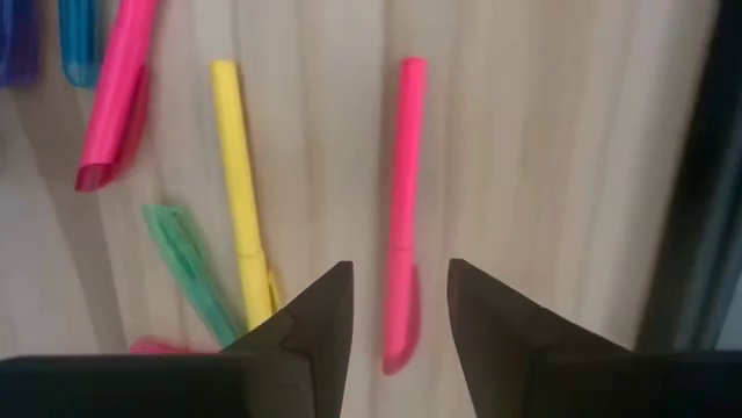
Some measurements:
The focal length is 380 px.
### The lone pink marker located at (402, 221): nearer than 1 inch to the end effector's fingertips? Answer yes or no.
no

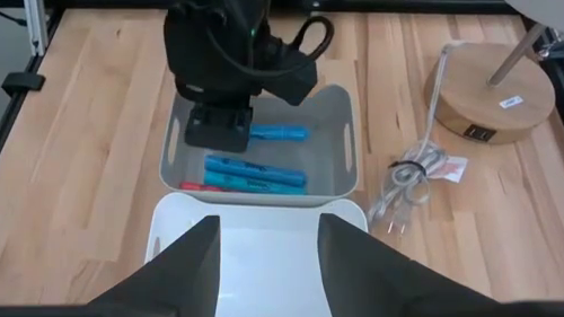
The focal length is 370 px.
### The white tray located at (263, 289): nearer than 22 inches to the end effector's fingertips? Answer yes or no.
yes

